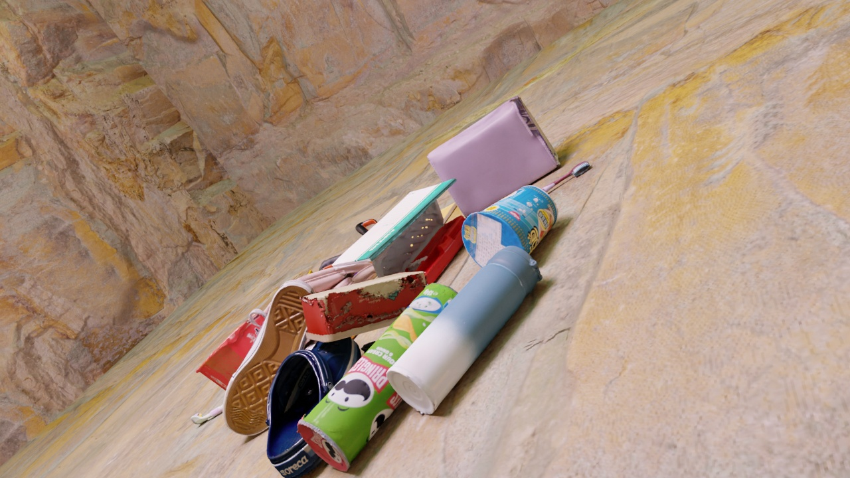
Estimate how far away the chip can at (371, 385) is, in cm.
69.5
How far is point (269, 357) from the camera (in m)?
0.853
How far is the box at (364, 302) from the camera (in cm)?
84.1
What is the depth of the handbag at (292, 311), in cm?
109.6
